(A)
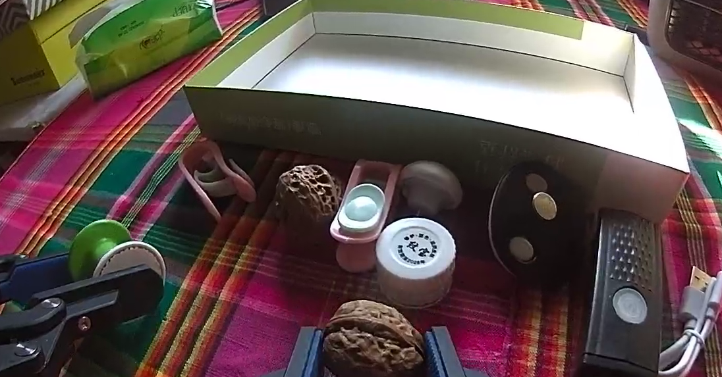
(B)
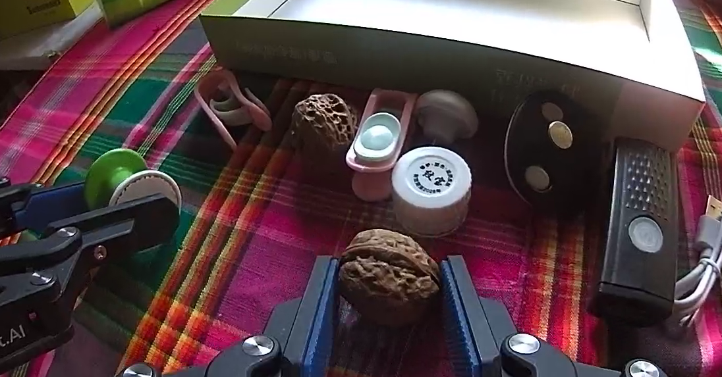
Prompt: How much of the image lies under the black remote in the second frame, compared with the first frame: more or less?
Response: more

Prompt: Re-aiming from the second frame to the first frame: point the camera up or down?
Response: up

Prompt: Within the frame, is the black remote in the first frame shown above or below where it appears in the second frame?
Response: below

